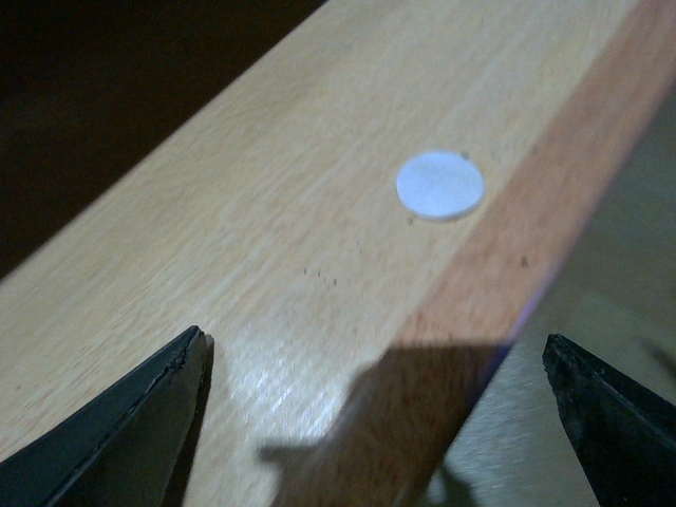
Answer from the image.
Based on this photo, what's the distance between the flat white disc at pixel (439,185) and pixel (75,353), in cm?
11.0cm
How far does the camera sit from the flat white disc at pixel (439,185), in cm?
12.3cm
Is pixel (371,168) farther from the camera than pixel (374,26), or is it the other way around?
pixel (374,26)
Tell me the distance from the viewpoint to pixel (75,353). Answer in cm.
11.0cm
